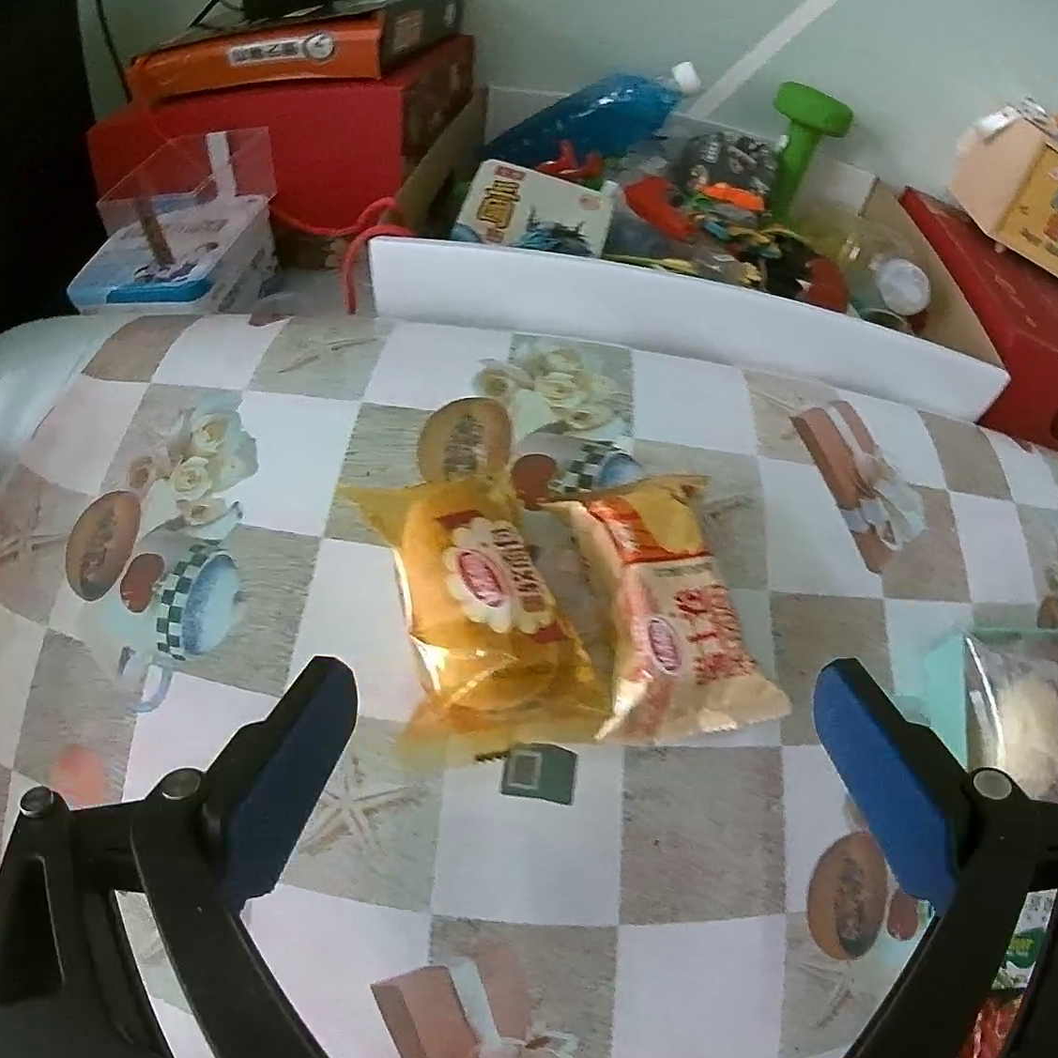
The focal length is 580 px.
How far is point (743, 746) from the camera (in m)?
0.195
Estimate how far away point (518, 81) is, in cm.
43.8
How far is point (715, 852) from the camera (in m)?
0.171
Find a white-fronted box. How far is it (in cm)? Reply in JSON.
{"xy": [679, 318], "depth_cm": 29.4}
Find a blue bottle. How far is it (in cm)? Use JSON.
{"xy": [594, 112], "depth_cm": 39.6}
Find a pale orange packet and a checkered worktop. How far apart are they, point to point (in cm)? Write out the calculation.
Pale orange packet: pixel (674, 609), depth ≈ 17.7 cm
Checkered worktop: pixel (679, 816), depth ≈ 17.8 cm
Difference in the image plane ≈ 7.6 cm
Depth difference = 17.8 - 17.7 = 0.1 cm
Distance = √(difference in the image plane² + depth difference²) = √(7.6² + 0.1²) = 7.6 cm
